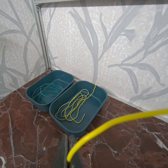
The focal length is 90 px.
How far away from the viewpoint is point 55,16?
1.620ft

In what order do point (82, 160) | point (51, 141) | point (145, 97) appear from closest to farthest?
point (82, 160) < point (51, 141) < point (145, 97)

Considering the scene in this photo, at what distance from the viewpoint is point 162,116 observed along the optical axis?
0.461 m

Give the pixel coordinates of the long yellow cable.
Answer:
(111,123)

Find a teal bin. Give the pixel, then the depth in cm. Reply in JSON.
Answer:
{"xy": [52, 108], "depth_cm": 37.2}

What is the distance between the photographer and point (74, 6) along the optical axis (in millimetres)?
426

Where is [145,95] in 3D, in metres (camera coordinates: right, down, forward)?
(0.261, 0.046, 0.471)

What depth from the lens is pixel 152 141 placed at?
37.3cm

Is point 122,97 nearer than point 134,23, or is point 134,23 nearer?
point 134,23

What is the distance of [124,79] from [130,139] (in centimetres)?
23.5

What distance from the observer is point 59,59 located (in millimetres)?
644

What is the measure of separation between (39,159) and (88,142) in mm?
173

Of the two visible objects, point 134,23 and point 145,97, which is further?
point 145,97

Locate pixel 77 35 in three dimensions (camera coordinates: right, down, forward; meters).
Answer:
(-0.036, -0.234, 0.488)

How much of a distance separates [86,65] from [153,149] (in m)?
0.416

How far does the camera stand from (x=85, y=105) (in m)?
0.451

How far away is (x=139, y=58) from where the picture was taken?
1.351ft

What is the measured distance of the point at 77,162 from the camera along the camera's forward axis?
61mm

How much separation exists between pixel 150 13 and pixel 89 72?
322 mm
